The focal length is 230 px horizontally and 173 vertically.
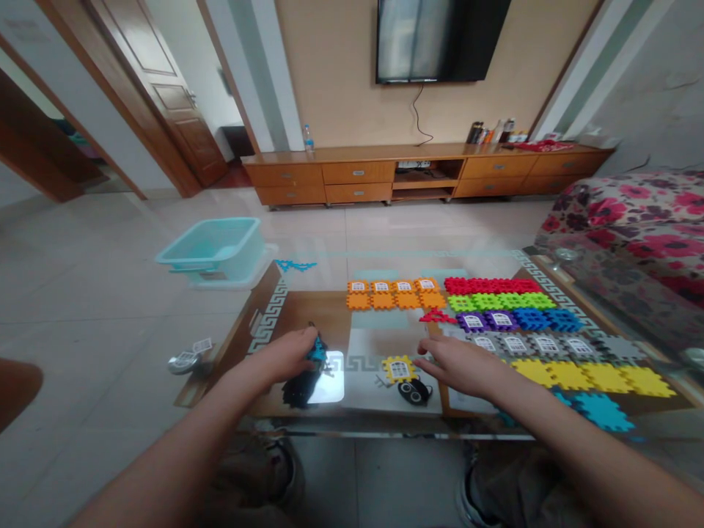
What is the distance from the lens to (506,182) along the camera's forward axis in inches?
66.05

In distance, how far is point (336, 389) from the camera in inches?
18.32

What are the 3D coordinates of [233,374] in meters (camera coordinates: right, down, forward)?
(-0.145, 0.180, 0.283)

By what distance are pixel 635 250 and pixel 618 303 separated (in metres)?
0.304

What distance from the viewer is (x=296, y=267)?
0.654 metres

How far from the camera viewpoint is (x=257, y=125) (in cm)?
162.5

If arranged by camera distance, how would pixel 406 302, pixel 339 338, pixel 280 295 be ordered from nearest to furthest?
pixel 406 302
pixel 280 295
pixel 339 338

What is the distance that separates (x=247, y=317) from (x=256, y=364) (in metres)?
0.387

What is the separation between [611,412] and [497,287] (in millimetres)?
296

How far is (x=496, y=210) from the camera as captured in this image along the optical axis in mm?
1876

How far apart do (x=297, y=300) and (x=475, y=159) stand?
1685 millimetres

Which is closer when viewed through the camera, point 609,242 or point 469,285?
point 469,285

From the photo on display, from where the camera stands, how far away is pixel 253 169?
157.6 centimetres

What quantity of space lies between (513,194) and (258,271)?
211.5 cm

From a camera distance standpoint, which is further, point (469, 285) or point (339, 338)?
point (339, 338)

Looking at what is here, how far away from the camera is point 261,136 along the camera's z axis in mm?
1704

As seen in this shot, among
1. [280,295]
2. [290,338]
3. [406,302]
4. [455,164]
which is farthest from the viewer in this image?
[455,164]

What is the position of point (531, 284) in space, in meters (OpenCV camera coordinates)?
(0.426, 0.066, 0.529)

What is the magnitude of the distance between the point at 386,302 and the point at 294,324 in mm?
497

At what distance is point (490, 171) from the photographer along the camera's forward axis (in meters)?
1.562

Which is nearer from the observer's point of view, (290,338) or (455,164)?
(290,338)

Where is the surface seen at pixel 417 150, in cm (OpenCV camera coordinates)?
(55.1, -124.9, 188.1)

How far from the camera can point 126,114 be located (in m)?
1.541
